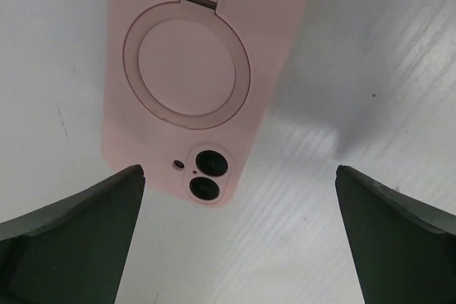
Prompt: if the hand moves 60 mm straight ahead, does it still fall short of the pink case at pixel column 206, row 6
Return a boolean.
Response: False

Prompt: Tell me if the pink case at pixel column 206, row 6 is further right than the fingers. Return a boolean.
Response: False

